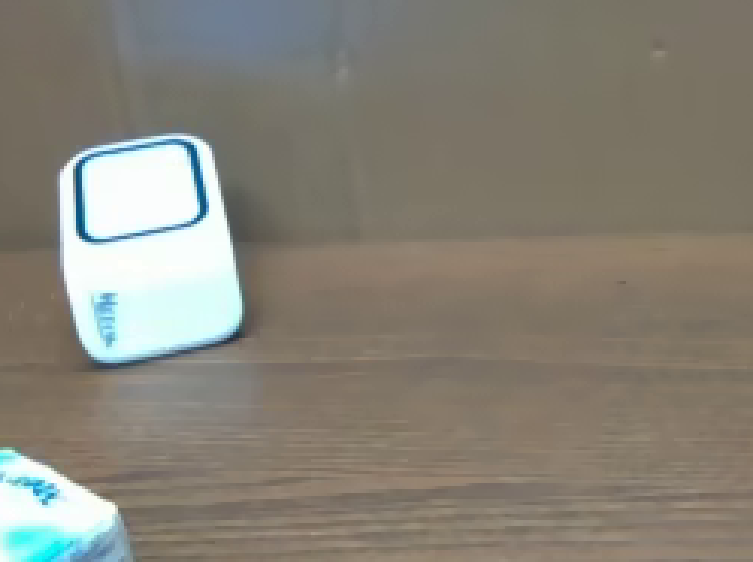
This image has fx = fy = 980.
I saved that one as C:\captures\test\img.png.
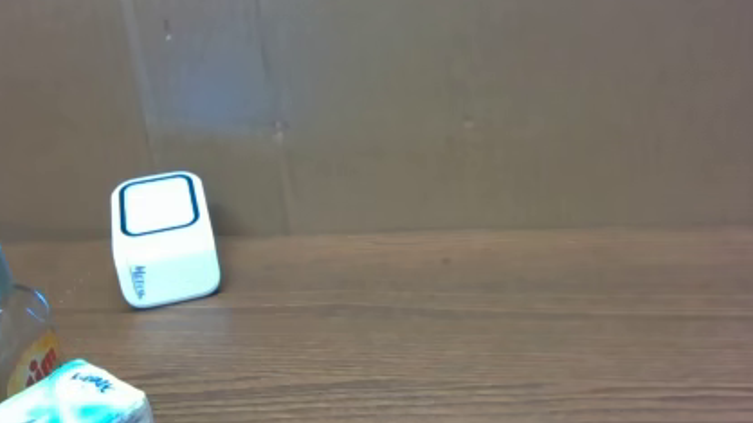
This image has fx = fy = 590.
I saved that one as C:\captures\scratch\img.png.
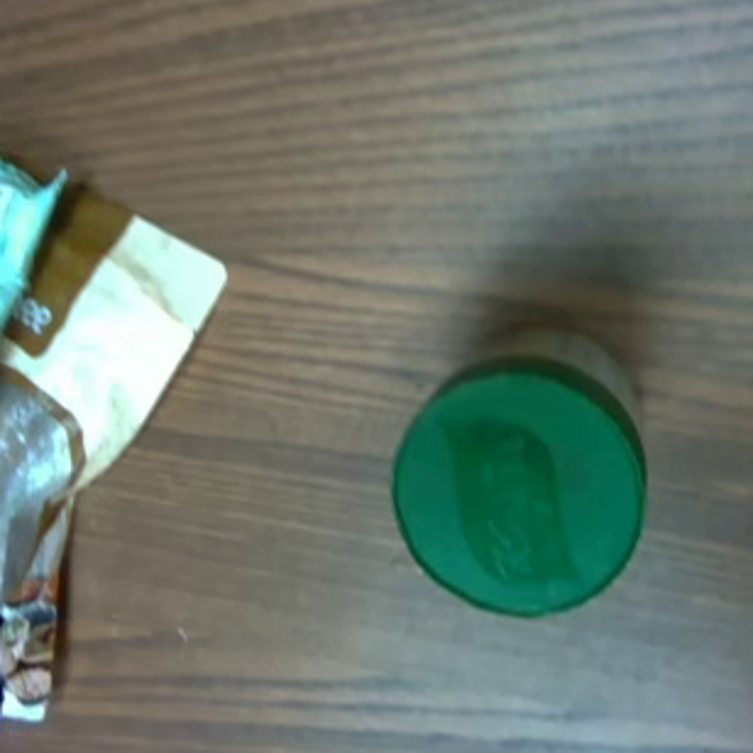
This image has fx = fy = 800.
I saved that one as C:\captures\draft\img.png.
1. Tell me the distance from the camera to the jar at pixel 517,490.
200 millimeters
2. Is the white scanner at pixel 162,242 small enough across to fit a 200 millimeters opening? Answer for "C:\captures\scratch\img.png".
Yes
